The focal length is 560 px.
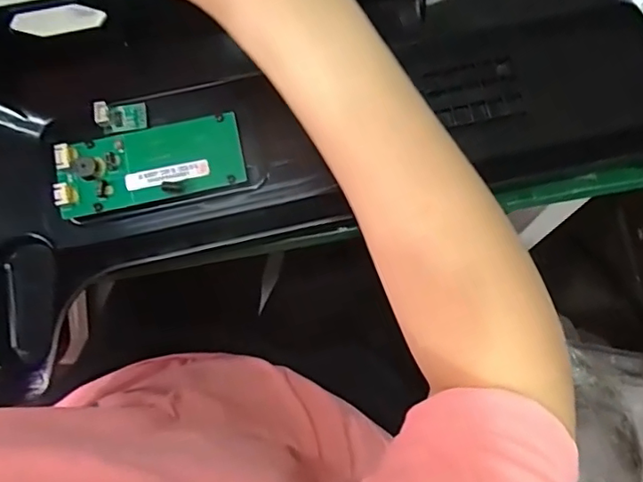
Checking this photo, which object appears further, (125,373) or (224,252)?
(125,373)

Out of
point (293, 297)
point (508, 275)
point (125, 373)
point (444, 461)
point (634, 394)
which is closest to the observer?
point (444, 461)

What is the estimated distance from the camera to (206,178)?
351 millimetres

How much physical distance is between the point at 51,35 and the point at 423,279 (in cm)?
25.7

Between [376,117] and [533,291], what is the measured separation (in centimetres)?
10.4

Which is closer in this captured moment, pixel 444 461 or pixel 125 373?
pixel 444 461

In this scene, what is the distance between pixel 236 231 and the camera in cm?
36.0

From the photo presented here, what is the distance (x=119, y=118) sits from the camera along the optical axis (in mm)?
362

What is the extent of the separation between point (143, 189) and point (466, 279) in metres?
0.205

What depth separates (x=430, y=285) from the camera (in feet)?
0.832

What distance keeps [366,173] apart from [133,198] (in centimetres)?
16.7

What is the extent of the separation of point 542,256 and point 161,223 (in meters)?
0.880

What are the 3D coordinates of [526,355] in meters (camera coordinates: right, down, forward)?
(0.094, 0.052, 0.246)

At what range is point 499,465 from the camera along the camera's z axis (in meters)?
0.214

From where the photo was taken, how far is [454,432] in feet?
0.763

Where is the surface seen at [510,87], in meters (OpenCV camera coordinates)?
(0.121, -0.097, 0.347)

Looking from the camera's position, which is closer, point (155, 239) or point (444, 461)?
point (444, 461)

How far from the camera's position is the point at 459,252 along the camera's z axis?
0.802 feet

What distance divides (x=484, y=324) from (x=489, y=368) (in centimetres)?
2.1

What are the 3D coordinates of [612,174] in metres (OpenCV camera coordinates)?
(0.184, -0.042, 0.337)

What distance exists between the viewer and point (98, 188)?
0.353 meters

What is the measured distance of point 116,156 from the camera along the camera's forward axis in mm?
357

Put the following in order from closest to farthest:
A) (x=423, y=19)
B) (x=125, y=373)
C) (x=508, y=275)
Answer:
(x=508, y=275)
(x=423, y=19)
(x=125, y=373)
